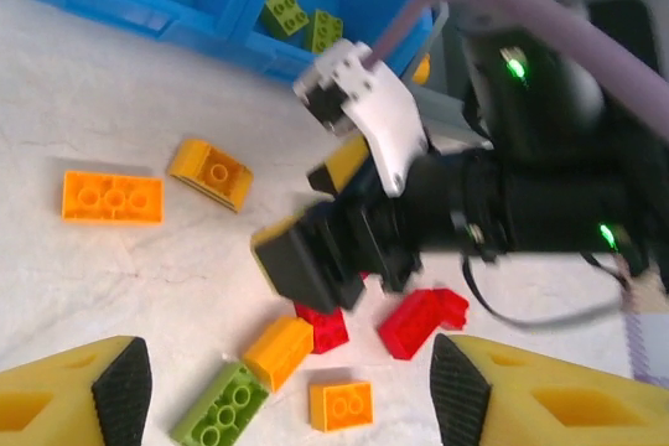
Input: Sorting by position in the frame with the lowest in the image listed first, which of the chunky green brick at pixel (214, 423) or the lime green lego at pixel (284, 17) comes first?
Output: The chunky green brick
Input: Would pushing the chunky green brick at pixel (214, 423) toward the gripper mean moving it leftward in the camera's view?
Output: No
